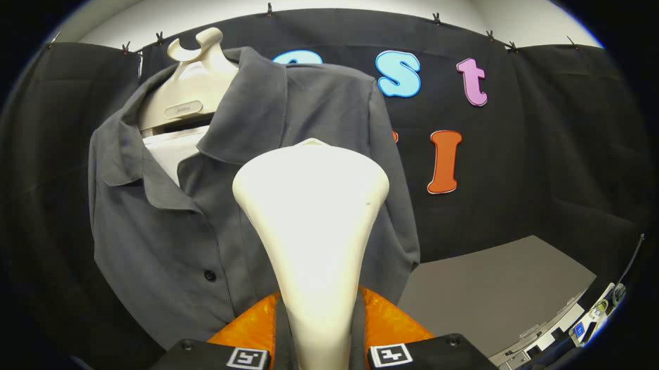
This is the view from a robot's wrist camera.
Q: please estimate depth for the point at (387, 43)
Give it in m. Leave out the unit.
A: 0.813
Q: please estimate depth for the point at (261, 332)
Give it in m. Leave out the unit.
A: 0.083
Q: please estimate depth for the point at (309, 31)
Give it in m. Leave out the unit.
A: 0.779
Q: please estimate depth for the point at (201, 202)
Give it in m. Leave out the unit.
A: 0.205
